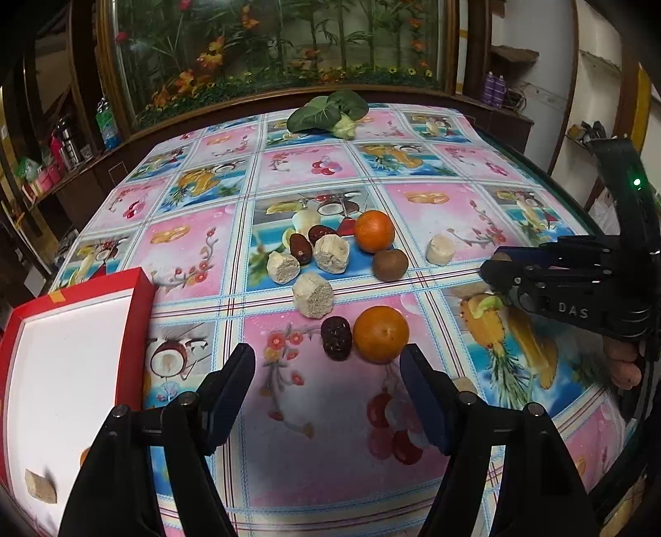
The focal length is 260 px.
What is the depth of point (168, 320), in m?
0.167
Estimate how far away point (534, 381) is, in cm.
12.0
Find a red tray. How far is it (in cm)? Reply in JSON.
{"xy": [136, 326], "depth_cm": 14.2}
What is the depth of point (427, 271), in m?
0.188
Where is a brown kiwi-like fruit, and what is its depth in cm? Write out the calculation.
Pixel: (391, 264)
Edges: (372, 269), (408, 262)
Size in pixels = sqrt((408 - 372)^2 + (269 - 262)^2) = 37 px
Physical size: about 2.6 cm
Depth = focal length * physical size / size in pixels = 260 * 2.6 / 37 = 18.3 cm
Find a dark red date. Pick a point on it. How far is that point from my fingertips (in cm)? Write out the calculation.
Where the fingertips would meet: at (327, 346), depth: about 13.1 cm
Dark red date: at (337, 338), depth: about 13.9 cm
Forward = object depth - fingertip depth = 13.9 - 13.1 = 0.8 cm
Right of the fingertips: about 0.5 cm
Down from the fingertips: about -0.2 cm
Straight-line distance = sqrt(forward^2 + right^2 + down^2) = sqrt(0.8^2 + 0.5^2 + (-0.2)^2) = 1.0 cm
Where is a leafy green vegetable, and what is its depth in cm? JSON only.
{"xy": [331, 114], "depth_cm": 35.0}
